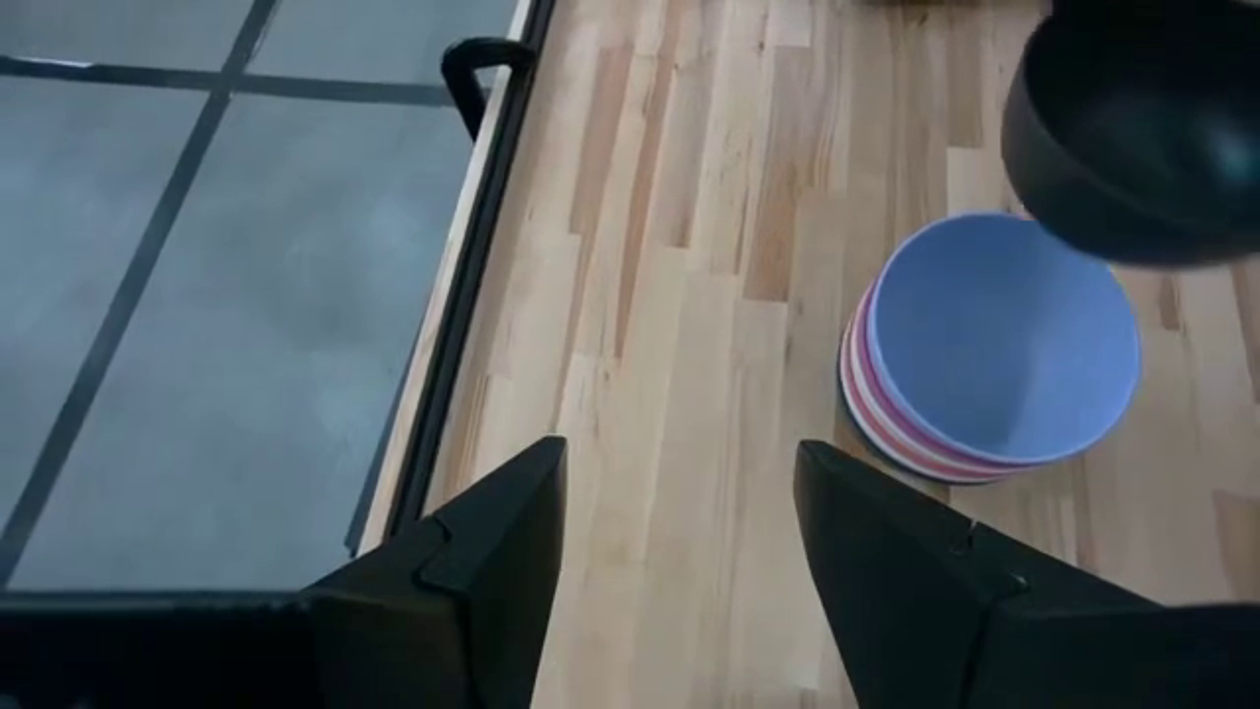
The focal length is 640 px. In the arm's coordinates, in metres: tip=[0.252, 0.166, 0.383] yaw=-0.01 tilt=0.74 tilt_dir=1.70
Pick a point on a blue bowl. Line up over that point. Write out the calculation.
Blue bowl: at (1005, 337)
Where the gripper would land: (716, 582)
Error right in the picture ≈ 0.202 m
Error up in the picture ≈ 0.151 m
Picture right, in the arm's axes = (cos(yaw), sin(yaw)) = (cos(-0.01), sin(-0.01)) = (1.000, -0.010)
Picture up, in the arm's axes = (-sin(yaw), cos(yaw)) = (0.010, 1.000)
Move = error right × picture right + error up × picture up = 0.202 × (1.000, -0.010) + 0.151 × (0.010, 1.000) = (0.204, 0.149) m
Target = tip + move = (0.252, 0.166) + (0.204, 0.149) = (0.456, 0.315) m
Length of the move = √(0.204² + 0.149²) = 0.253 m
Lined up to begin with (within 0.02 m)? 0.253 ≥ 0.02, so no
